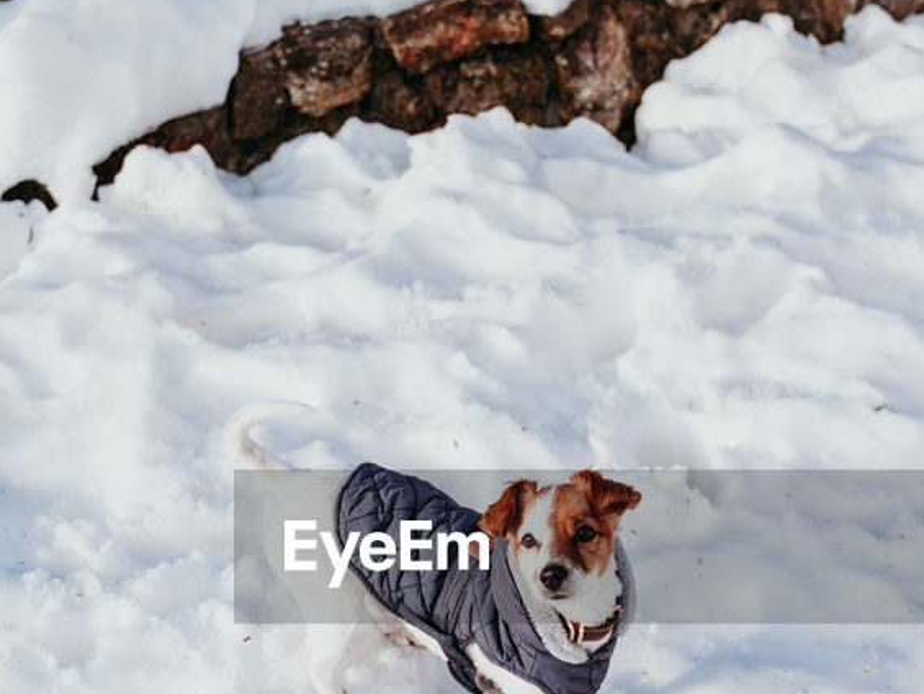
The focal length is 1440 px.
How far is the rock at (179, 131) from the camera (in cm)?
410.2
